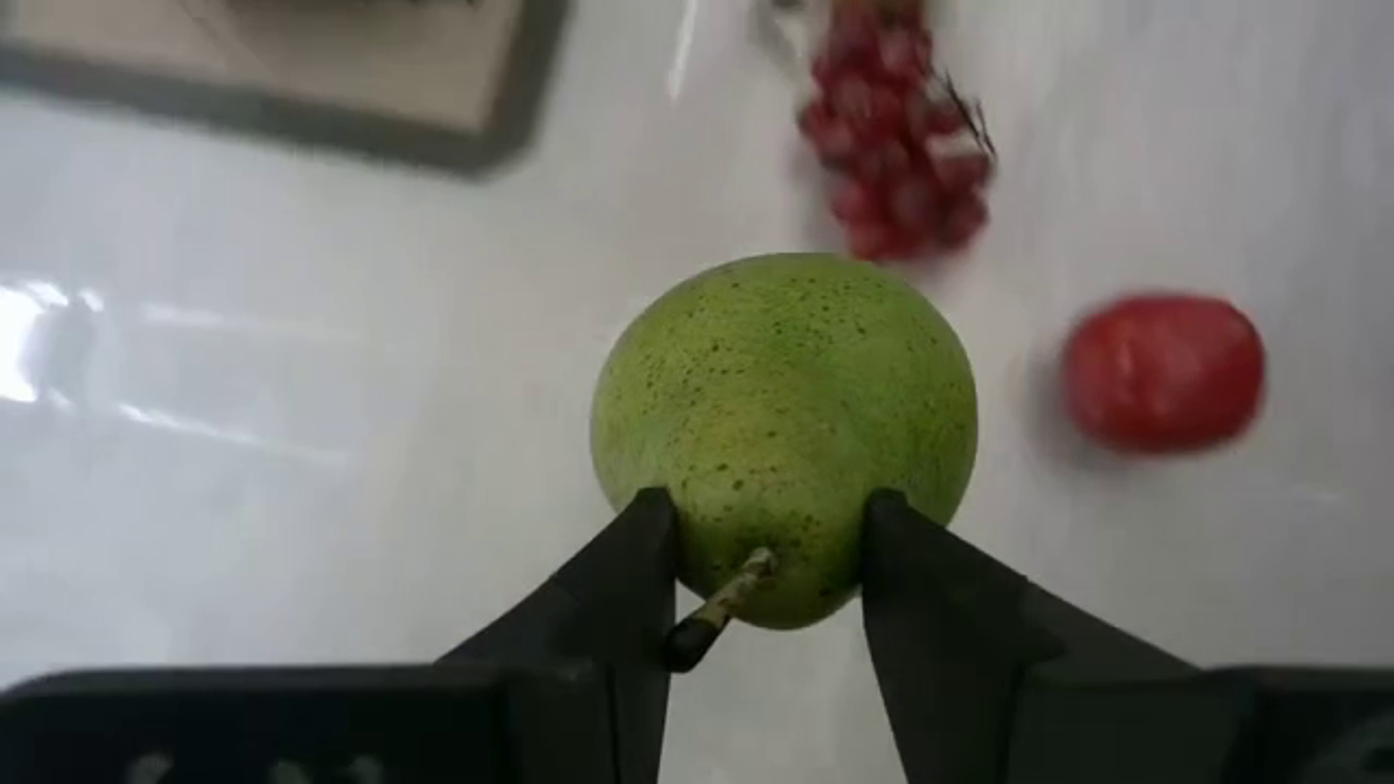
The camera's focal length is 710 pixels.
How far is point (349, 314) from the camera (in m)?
0.305
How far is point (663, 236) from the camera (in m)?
0.308
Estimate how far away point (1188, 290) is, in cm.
29.9
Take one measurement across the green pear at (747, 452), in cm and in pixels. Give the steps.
True size ≈ 7.3 cm
Opposite edges: (610, 501), (971, 374)
Size in the image = √((971 − 610)² + (501 − 374)²) = 383 px
